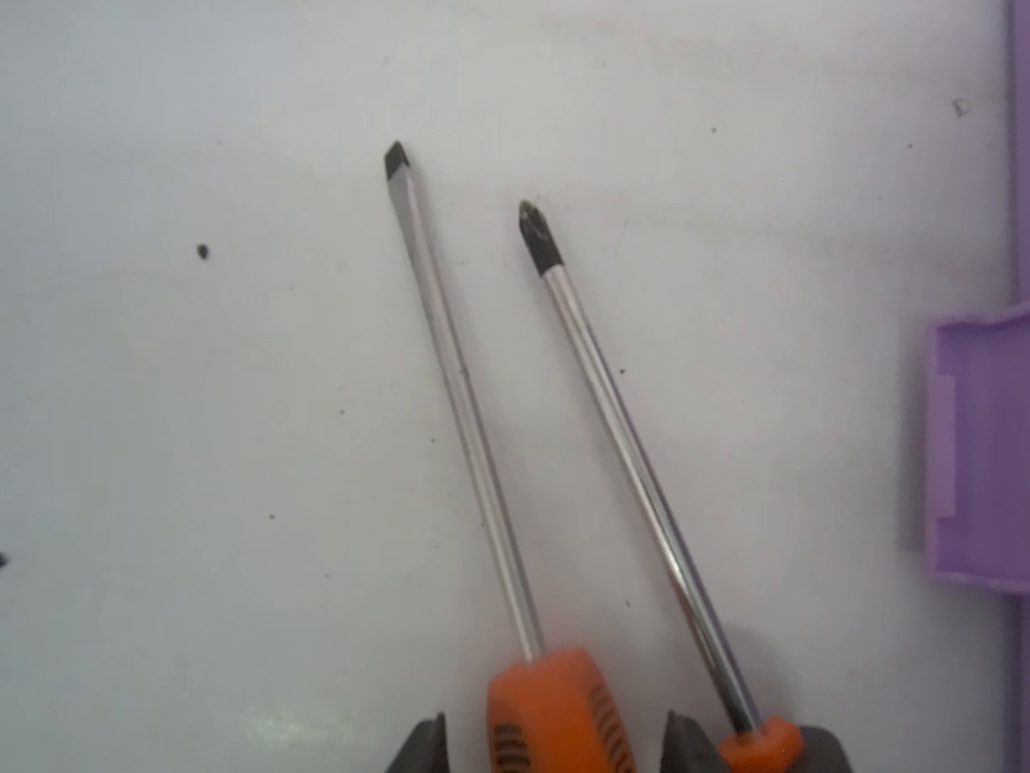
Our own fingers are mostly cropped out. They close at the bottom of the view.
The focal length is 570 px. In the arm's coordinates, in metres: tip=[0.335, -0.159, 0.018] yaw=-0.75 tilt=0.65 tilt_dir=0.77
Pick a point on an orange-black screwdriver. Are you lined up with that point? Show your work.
Orange-black screwdriver: at (557, 738)
Spot straight below the gripper: (553, 760)
Gap right in the picture: about 0.001 m
Gap up in the picture: about 0.006 m
Picture right, in the arm's axes = (cos(yaw), sin(yaw)) = (cos(-0.75), sin(-0.75)) = (0.732, -0.682)
Picture up, in the arm's axes = (-sin(yaw), cos(yaw)) = (0.682, 0.732)
Move = gap right * picture right + gap up * picture up = 0.001 * (0.732, -0.682) + 0.006 * (0.682, 0.732) = (0.005, 0.004) m
Target = tip + move = (0.335, -0.159) + (0.005, 0.004) = (0.340, -0.155) m
Length of the move = sqrt(0.005^2 + 0.004^2) = 0.006 m
Lined up (within 0.02 m)? 0.006 < 0.02, so yes
